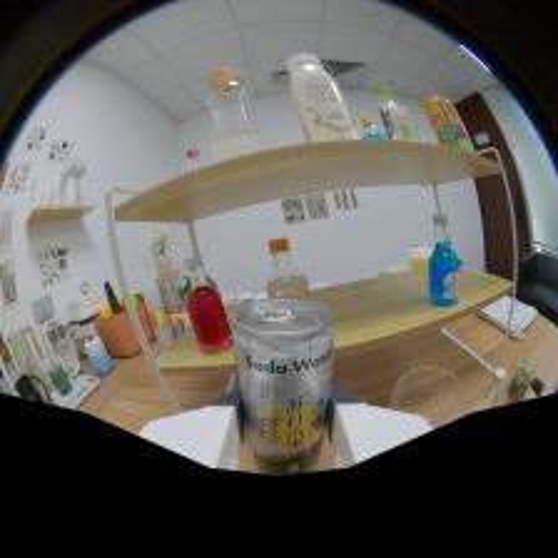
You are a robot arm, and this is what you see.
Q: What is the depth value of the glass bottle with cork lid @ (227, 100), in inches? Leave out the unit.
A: 5.9
